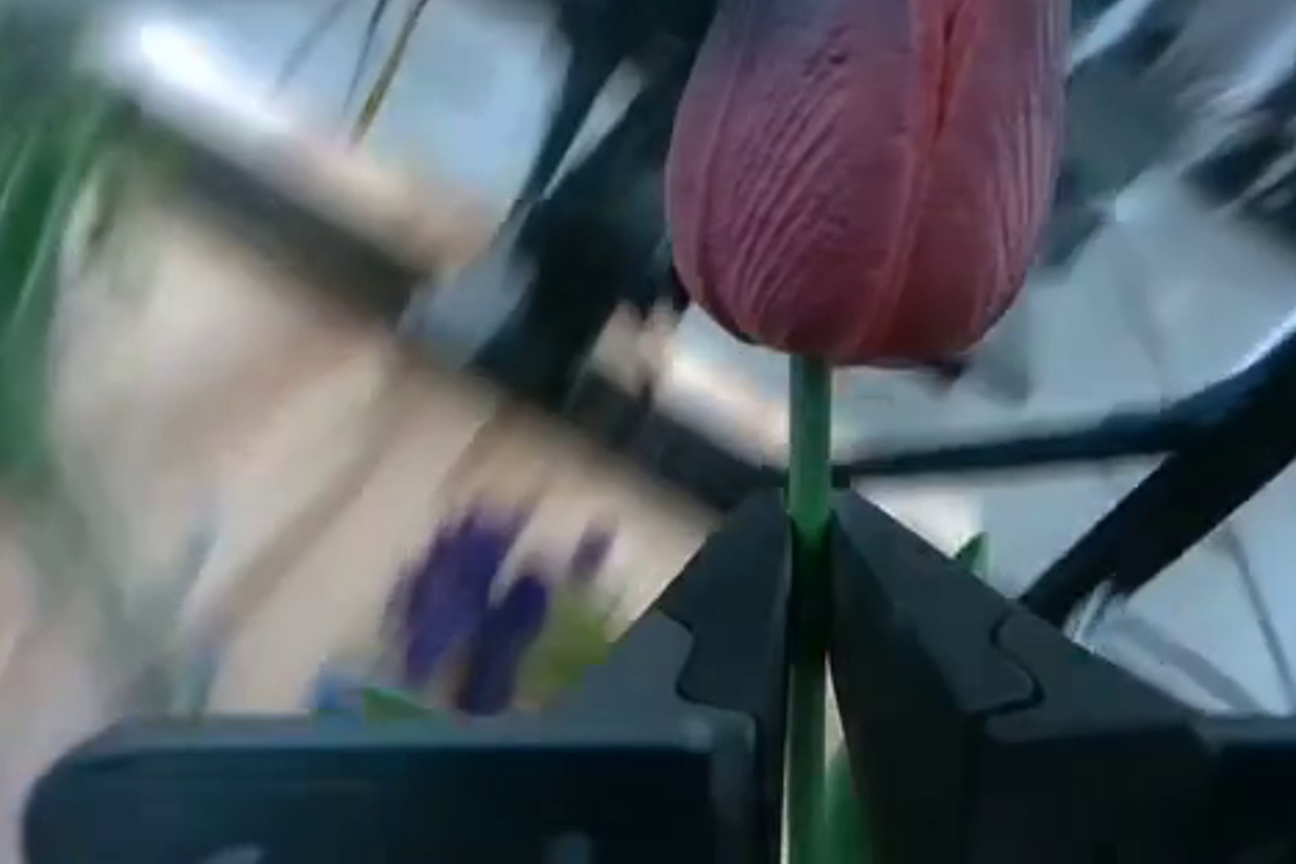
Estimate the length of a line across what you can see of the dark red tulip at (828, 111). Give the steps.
True size ≈ 4.0 cm
Edge pixels: (679, 105), (1061, 121)
Size in pixels = √((1061 − 679)² + (121 − 105)²) = 382 px
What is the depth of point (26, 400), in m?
0.405
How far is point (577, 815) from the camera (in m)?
0.035
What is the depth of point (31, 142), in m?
0.390
